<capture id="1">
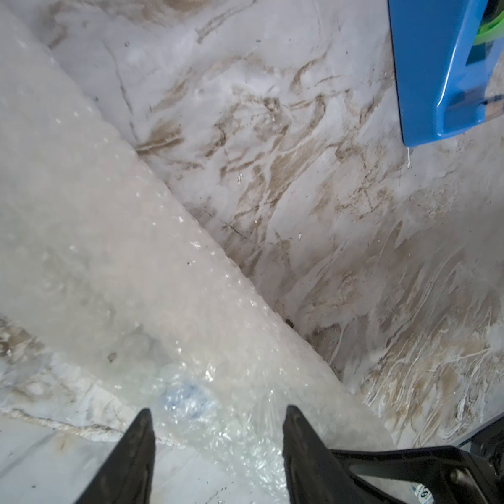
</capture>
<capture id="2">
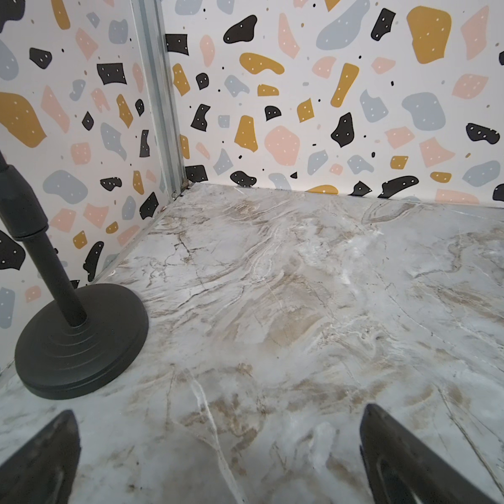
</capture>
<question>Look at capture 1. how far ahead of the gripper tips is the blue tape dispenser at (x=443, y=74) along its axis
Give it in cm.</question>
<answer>Approx. 14.5 centimetres</answer>
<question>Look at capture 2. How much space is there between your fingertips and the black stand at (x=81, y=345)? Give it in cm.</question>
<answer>Approx. 18.2 centimetres</answer>
